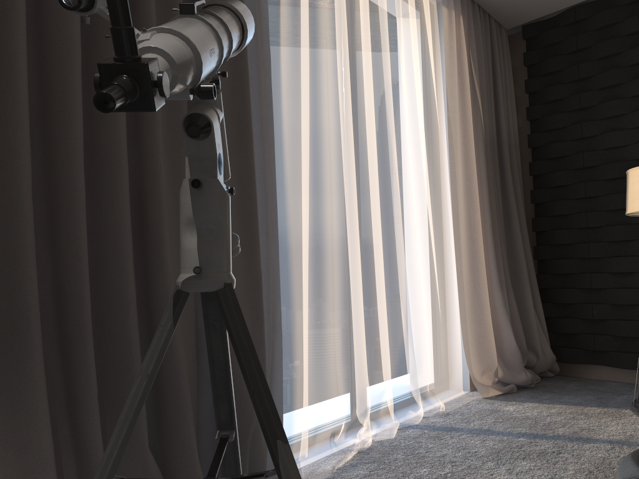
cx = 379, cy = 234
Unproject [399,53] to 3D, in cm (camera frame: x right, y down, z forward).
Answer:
(10, -93, 281)

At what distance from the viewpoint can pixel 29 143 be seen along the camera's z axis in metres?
1.28

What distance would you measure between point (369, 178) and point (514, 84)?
2.10 metres

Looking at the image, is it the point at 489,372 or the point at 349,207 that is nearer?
the point at 349,207

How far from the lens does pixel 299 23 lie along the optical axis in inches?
86.1

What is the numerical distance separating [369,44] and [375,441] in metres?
1.81

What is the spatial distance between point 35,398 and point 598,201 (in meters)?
3.27

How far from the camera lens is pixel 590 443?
2329 millimetres

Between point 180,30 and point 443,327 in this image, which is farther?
point 443,327

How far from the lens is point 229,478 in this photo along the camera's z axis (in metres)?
0.94

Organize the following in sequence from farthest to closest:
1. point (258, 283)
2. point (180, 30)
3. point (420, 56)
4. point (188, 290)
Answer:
point (420, 56) → point (258, 283) → point (188, 290) → point (180, 30)

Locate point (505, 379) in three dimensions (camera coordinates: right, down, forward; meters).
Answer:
(0.75, 0.88, 3.31)

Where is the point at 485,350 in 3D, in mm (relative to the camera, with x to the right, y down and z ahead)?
(628, 690, 3260)

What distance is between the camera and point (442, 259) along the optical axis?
3121 millimetres

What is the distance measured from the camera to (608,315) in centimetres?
350

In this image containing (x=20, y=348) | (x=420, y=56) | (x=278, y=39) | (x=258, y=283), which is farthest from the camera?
(x=420, y=56)

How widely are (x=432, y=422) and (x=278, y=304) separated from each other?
48.4 inches

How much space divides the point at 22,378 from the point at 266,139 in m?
1.05

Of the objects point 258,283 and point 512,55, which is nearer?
point 258,283

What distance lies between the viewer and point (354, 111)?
251cm

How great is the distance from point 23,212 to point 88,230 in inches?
7.5

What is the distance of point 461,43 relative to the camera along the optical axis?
133 inches

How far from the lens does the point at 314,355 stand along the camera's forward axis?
2.23 metres
